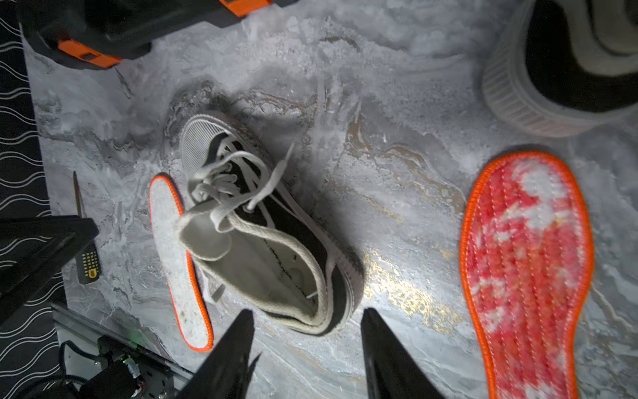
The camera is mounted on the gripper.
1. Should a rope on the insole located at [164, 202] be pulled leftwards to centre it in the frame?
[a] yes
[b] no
[b]
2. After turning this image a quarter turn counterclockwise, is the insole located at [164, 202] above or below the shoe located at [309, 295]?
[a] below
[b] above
[a]
